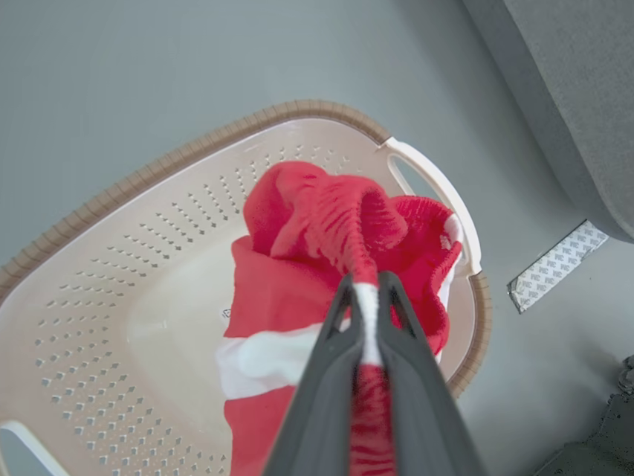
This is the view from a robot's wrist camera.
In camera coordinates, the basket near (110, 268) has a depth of 28.8 centimetres.
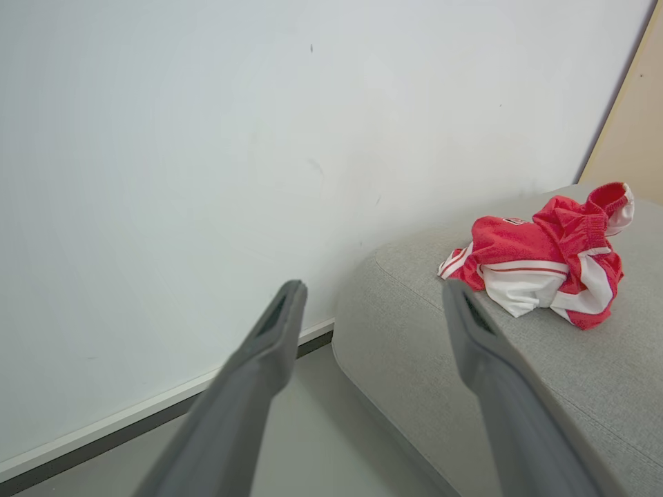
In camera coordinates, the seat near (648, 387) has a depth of 32.1 centimetres.
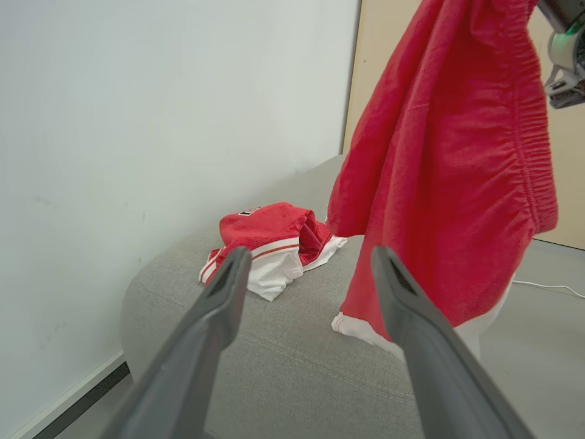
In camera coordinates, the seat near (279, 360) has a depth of 37.3 centimetres.
